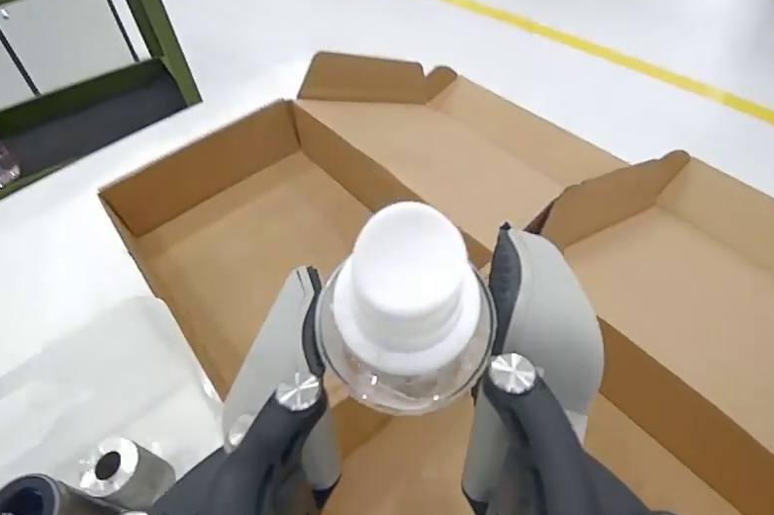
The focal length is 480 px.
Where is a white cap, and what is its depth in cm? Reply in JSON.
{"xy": [404, 295], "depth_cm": 8.4}
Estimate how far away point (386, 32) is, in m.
2.158
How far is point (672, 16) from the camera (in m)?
2.160
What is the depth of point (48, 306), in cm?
44.4
